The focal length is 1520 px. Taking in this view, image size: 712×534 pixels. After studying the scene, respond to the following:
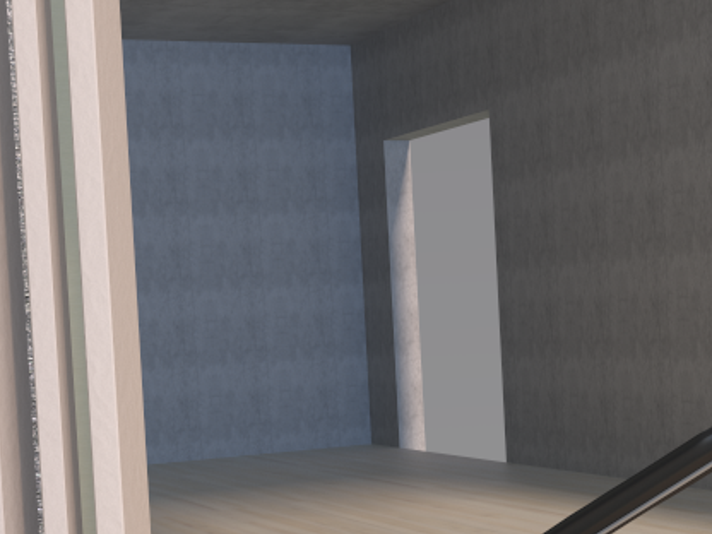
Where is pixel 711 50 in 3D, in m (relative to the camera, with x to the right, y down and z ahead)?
(1.62, -0.98, 6.99)

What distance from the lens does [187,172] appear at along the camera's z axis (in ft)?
33.1

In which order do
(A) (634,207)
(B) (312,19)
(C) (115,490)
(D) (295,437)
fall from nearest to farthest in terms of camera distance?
(C) (115,490)
(A) (634,207)
(B) (312,19)
(D) (295,437)

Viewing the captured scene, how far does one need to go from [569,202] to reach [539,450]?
142cm

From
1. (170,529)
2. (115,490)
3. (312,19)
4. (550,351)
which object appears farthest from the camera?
(312,19)

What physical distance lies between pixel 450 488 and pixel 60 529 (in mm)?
6960

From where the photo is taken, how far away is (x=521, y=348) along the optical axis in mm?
8624

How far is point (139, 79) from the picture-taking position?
9.99m

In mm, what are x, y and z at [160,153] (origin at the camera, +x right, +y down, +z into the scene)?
(-1284, -740, 10024)

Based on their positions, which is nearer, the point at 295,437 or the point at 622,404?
the point at 622,404

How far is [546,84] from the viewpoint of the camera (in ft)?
27.2

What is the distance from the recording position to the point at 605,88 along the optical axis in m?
7.79

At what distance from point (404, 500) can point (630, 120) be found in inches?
86.1

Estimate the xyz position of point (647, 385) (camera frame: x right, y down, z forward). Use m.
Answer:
(1.45, 0.59, 7.51)

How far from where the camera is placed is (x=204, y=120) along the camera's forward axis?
33.3 feet

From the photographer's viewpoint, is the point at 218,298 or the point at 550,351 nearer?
the point at 550,351

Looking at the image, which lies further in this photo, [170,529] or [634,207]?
[634,207]

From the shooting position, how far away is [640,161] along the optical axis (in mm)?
7517

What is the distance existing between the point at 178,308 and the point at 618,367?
11.2ft

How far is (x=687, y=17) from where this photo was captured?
23.5 ft

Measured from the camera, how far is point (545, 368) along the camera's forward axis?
8393 mm

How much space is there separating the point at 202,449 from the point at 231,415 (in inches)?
12.0

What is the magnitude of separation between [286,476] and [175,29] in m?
2.99
